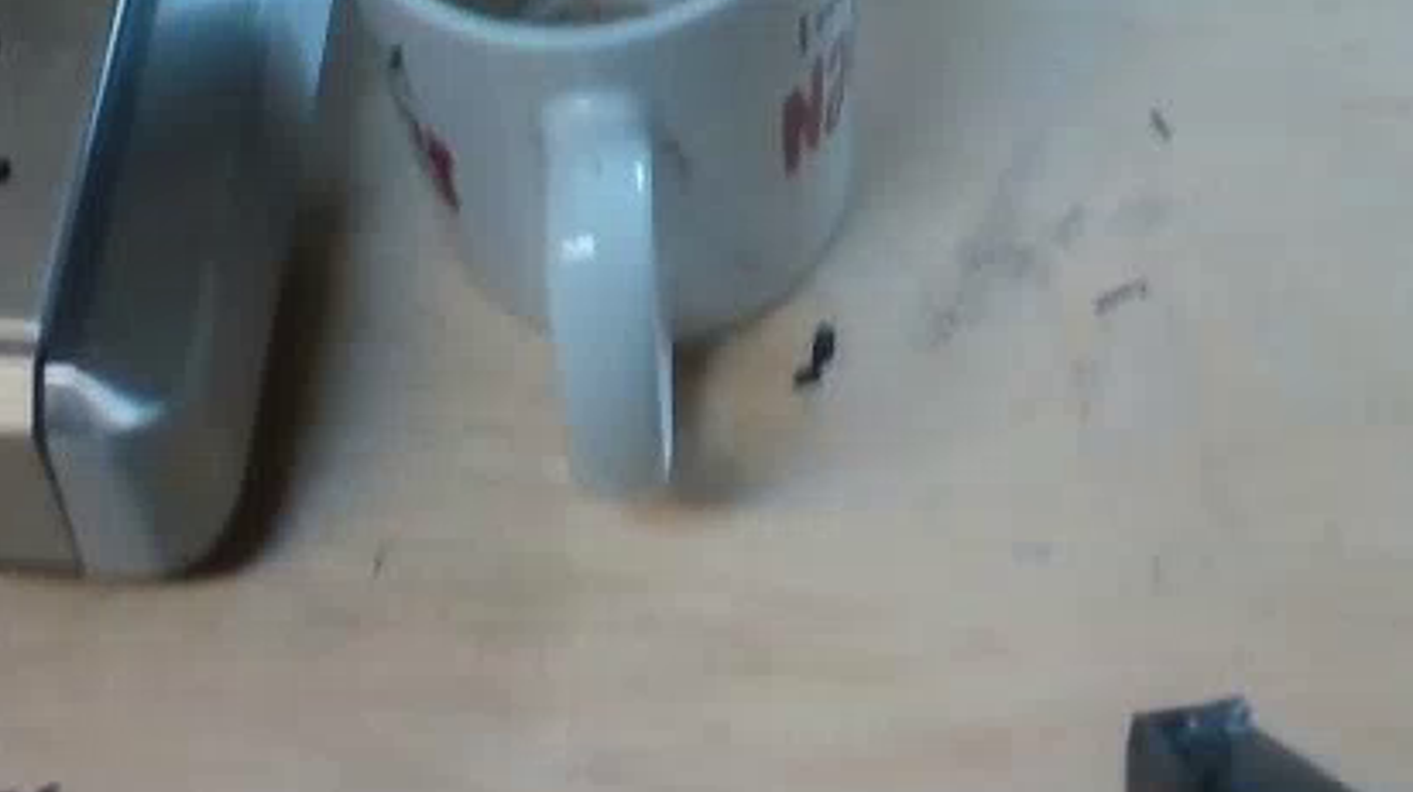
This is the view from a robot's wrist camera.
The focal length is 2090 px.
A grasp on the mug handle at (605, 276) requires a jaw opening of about 17 mm.
